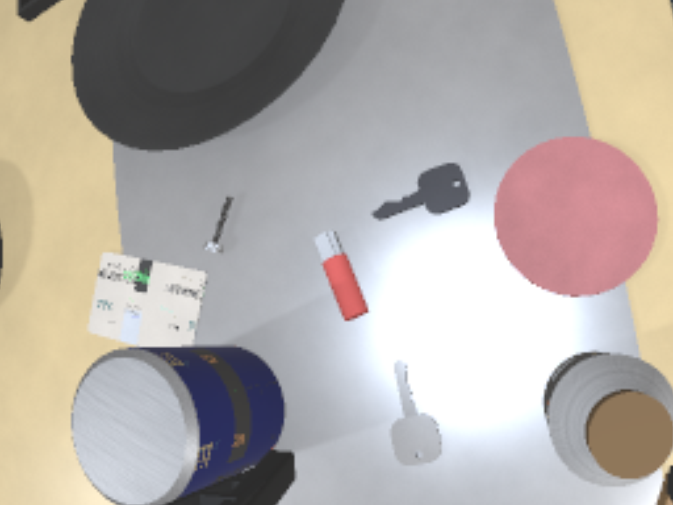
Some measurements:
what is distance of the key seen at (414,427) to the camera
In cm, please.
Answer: 33.5 cm
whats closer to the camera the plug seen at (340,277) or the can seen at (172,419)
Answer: The can
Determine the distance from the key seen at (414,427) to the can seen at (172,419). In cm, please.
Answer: 13.8 cm
